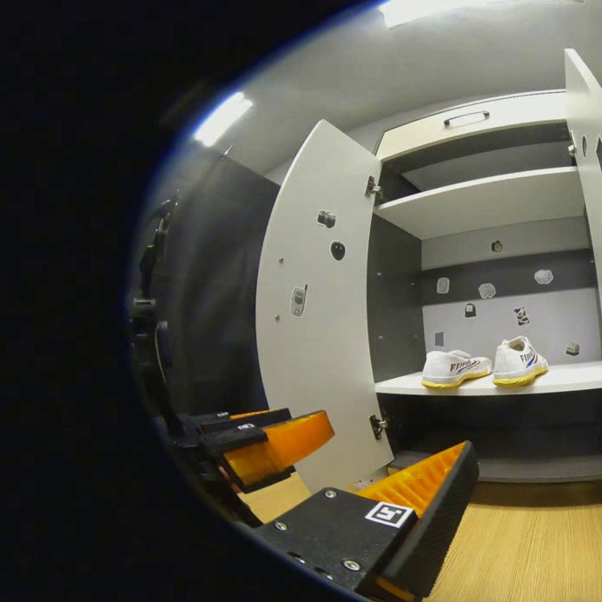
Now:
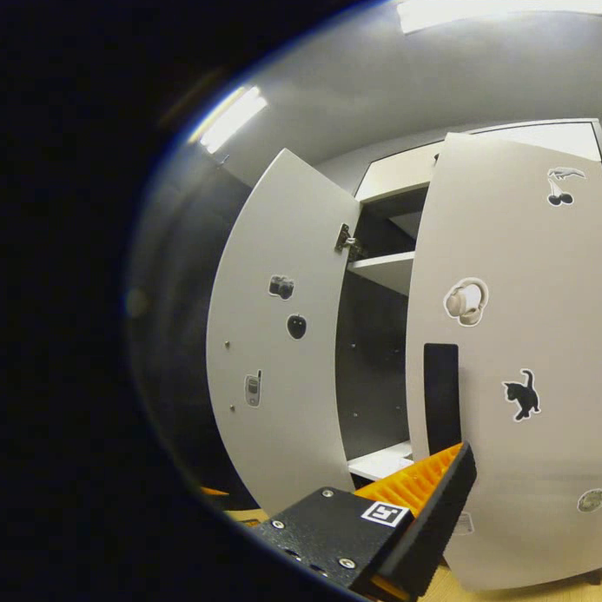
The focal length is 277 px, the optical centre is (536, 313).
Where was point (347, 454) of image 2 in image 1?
[375, 376]
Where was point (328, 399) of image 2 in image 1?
[360, 318]
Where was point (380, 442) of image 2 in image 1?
[402, 368]
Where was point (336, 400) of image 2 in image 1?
[366, 320]
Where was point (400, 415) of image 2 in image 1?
[418, 343]
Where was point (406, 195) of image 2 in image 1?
[420, 151]
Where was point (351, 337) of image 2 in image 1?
[378, 267]
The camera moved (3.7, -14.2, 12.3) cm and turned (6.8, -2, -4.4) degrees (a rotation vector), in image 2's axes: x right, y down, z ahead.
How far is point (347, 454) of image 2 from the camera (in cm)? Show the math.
Match in image 1: (375, 376)
Lens distortion: too large to triangulate
Estimated depth ≈ 40.8 cm
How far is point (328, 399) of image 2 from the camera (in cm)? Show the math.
Match in image 1: (360, 318)
Lens distortion: too large to triangulate
Estimated depth ≈ 39.7 cm
